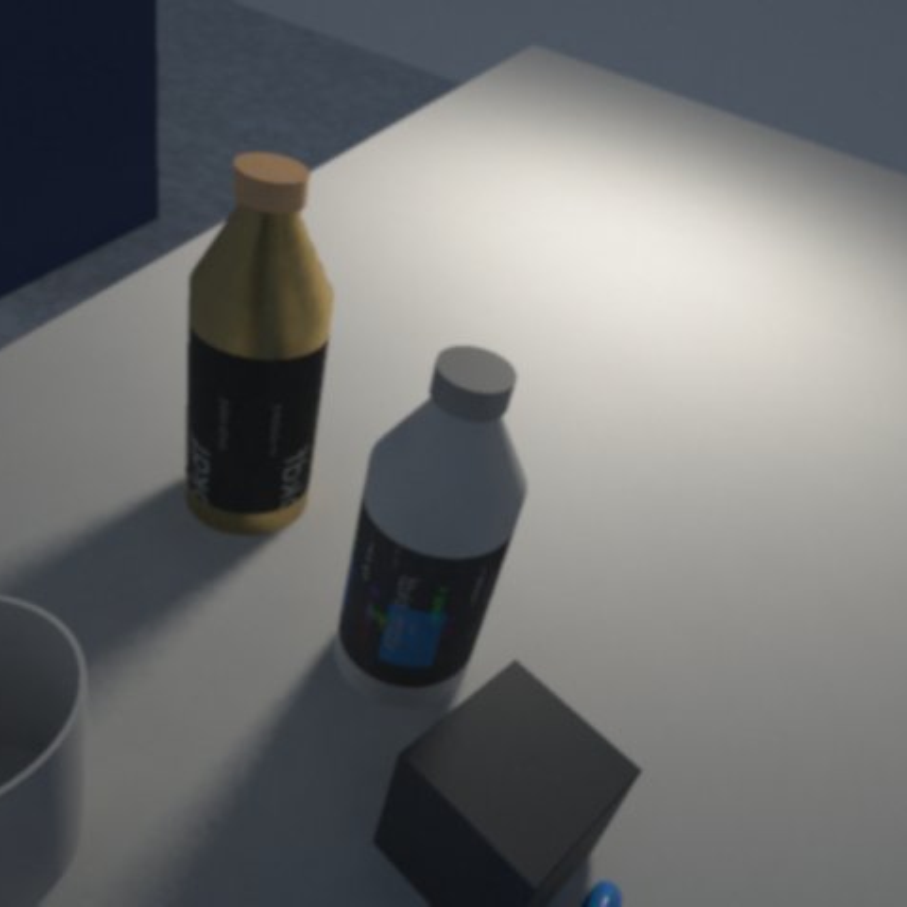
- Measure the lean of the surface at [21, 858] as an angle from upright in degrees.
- 4°
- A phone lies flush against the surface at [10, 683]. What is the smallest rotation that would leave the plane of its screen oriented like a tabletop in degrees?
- 86°
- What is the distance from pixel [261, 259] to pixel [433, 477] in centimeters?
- 12.5 centimeters
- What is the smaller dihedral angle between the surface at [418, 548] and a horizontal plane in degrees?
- 89°
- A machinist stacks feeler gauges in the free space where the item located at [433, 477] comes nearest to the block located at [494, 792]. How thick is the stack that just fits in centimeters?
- 2.9 centimeters
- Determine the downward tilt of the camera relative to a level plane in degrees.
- 38°
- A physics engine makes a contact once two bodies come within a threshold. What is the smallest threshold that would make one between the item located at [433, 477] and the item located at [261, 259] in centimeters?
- 6.5 centimeters
